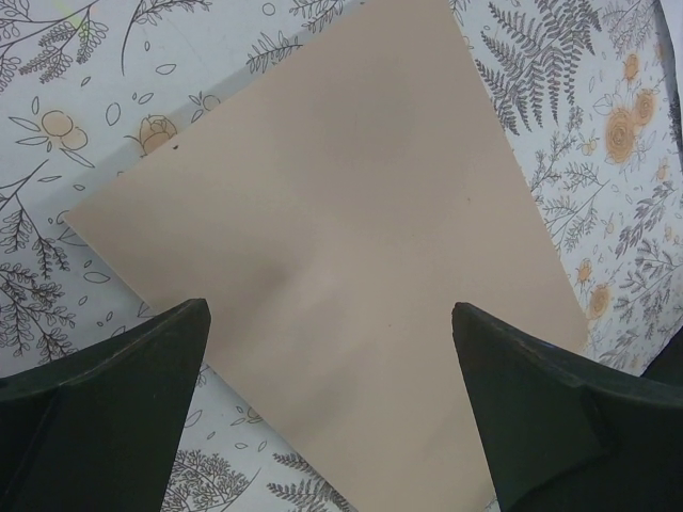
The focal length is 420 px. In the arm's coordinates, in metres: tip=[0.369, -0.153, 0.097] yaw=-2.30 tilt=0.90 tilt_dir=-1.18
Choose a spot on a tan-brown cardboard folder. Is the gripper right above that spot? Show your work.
Tan-brown cardboard folder: pixel (349, 197)
Where the gripper would land: (265, 284)
Offset right in the image ≈ 0.047 m
Offset up in the image ≈ 0.043 m
Image right, in the arm's axes = (cos(yaw), sin(yaw)) = (cos(-2.30), sin(-2.30)) = (-0.666, -0.746)
Image up, in the arm's axes = (-sin(yaw), cos(yaw)) = (0.746, -0.666)
Move = offset right * image right + offset up * image up = 0.047 * (-0.666, -0.746) + 0.043 * (0.746, -0.666) = (0.001, -0.064) m
Target = tip + move = (0.369, -0.153) + (0.001, -0.064) = (0.370, -0.217) m
Distance to move = sqrt(0.001^2 + (-0.064)^2) = 0.064 m
Lined up (within 0.02 m)? 0.064 >= 0.02, so no
